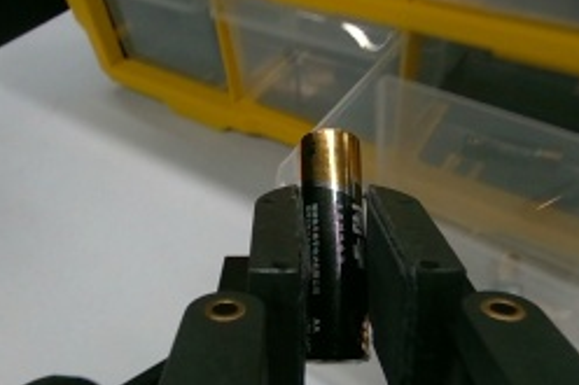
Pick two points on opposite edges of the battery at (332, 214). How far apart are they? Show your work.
Actual span ~ 4.2 cm
Edge pixels: (329, 129), (338, 359)
Span in the image = sqrt((338 - 329)**2 + (359 - 129)**2) = 230 px
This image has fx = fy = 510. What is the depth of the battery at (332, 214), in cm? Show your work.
Depth = focal length * actual span / span in the image = 510 * 4.2 / 230 = 9.3 cm
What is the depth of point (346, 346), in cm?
8.1
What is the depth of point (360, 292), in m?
0.09
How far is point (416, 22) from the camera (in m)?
0.23
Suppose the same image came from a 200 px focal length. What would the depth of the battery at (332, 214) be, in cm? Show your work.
Depth = focal length * actual span / span in the image = 200 * 4.2 / 230 = 3.7 cm
